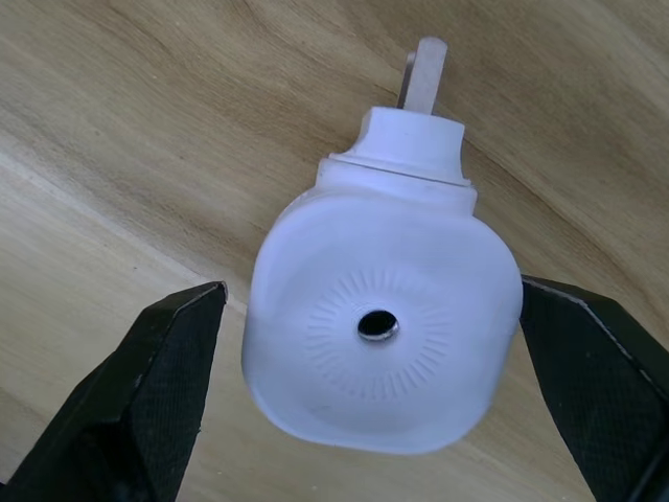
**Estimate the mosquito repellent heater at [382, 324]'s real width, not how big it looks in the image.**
5.0 centimetres

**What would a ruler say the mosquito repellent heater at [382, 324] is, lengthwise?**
8.9 centimetres

